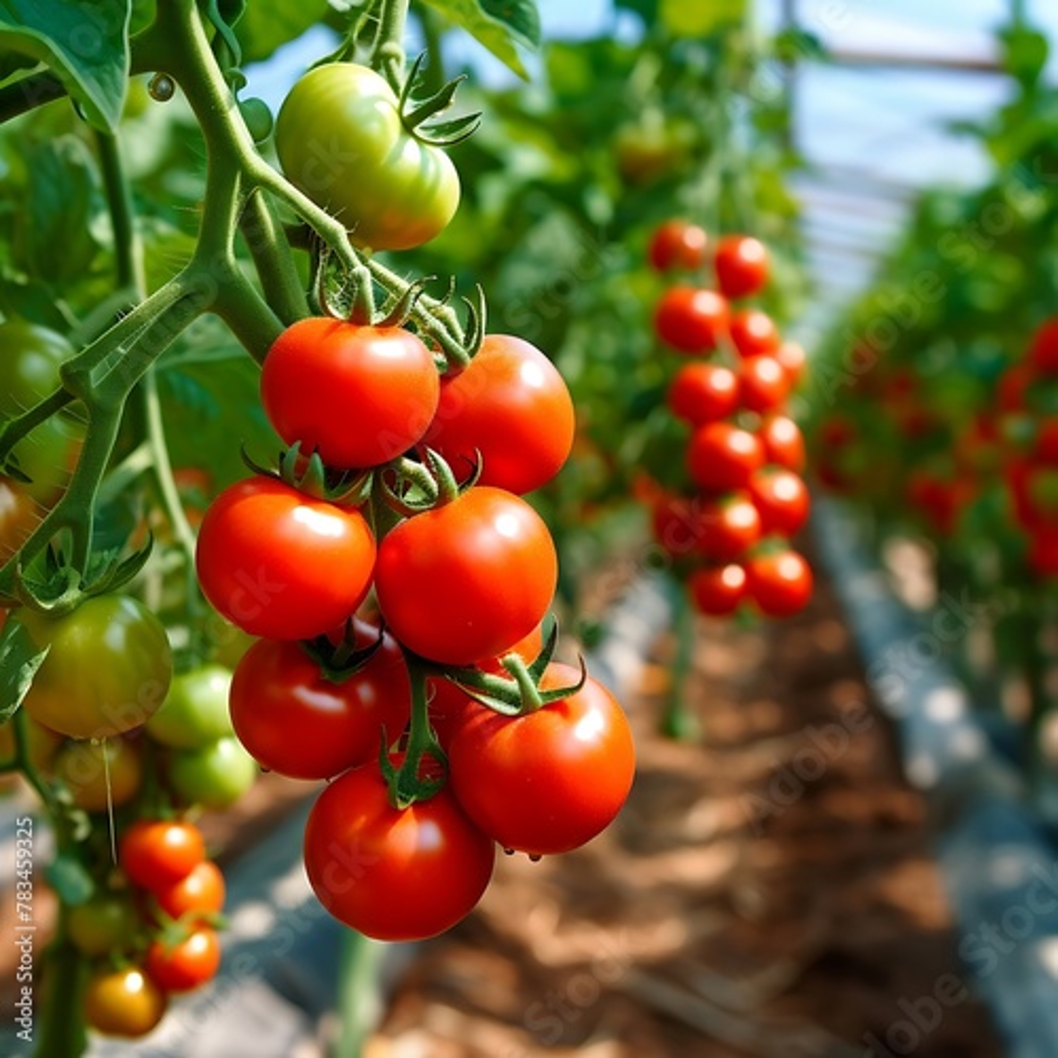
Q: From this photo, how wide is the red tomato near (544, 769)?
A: about 4.6cm
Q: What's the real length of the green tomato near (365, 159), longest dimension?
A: about 5.6cm
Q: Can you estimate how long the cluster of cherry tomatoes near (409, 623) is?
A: about 15.5cm
